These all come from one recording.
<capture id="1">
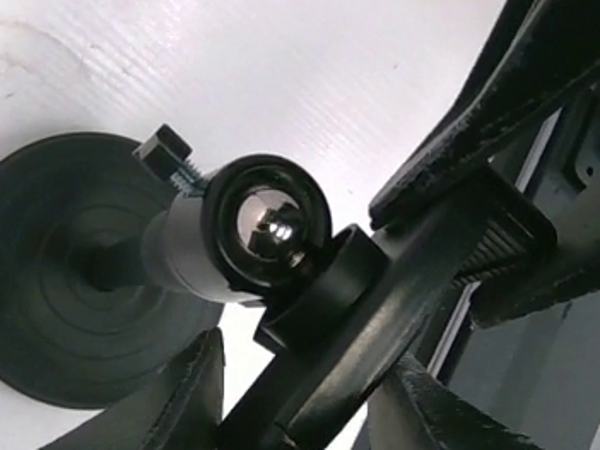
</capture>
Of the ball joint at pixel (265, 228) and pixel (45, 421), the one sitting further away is pixel (45, 421).
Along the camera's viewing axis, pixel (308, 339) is 4.7 inches out.
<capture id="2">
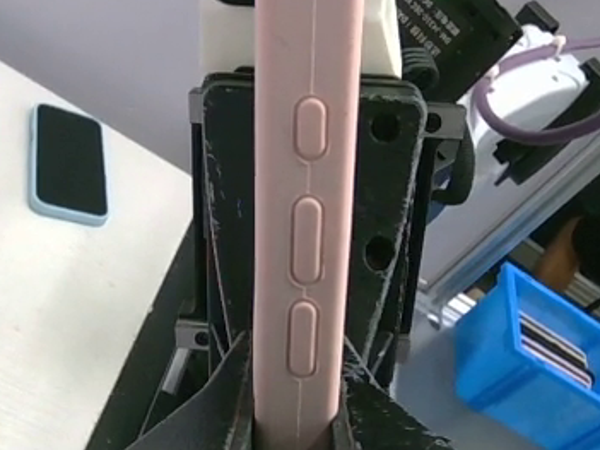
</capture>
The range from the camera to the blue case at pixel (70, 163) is 26.7 inches.
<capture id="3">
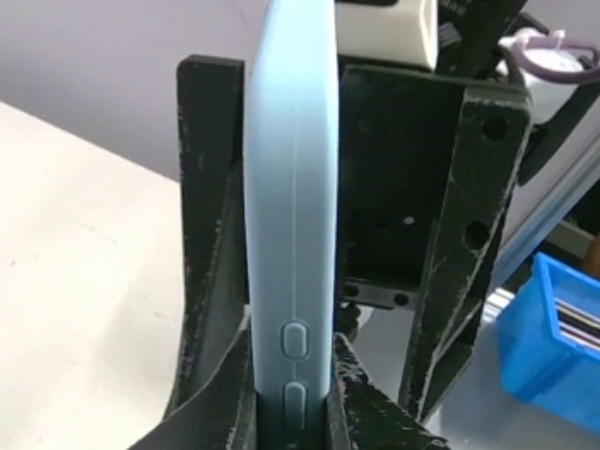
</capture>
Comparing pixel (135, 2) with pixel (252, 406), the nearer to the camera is pixel (252, 406).
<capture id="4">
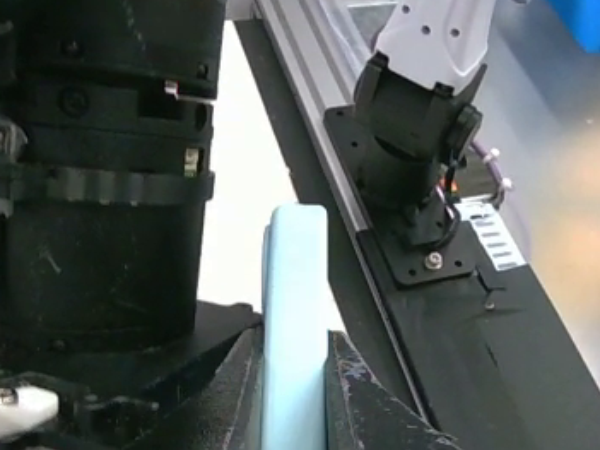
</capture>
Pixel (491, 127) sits 25.7 inches from the camera.
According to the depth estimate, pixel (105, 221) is 5.4 inches from the camera.
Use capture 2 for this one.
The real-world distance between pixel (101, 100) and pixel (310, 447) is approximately 30.3 inches.
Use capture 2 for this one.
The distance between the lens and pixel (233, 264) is 7.3 inches.
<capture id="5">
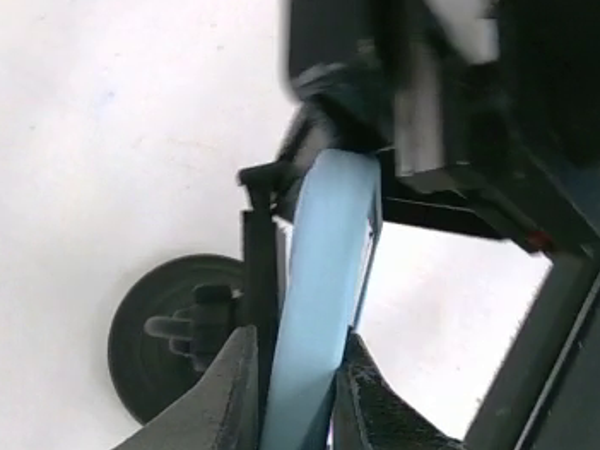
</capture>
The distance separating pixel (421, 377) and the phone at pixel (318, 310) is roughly 11.0 inches.
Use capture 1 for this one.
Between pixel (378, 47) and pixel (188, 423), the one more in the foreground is pixel (188, 423).
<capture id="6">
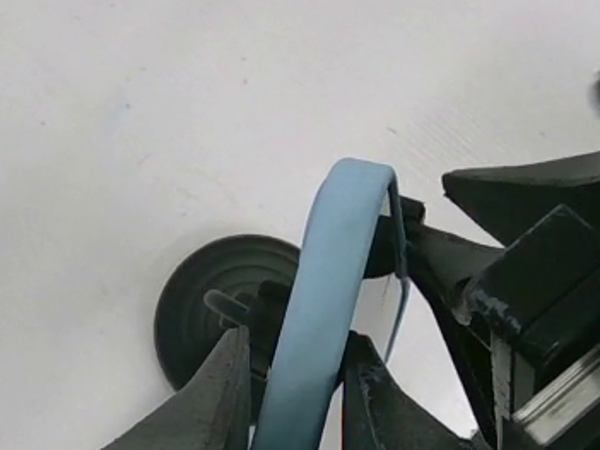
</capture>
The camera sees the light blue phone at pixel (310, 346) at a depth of 5.0 inches.
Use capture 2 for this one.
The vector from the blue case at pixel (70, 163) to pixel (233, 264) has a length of 21.3 inches.
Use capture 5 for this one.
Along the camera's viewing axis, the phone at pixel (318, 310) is 5.1 inches out.
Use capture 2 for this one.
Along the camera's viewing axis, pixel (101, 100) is 31.7 inches out.
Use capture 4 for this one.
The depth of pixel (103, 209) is 5.3 inches.
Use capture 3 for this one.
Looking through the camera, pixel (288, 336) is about 4.0 inches away.
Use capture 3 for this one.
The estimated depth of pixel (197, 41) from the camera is 30.2 inches.
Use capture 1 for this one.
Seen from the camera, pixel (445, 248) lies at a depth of 4.9 inches.
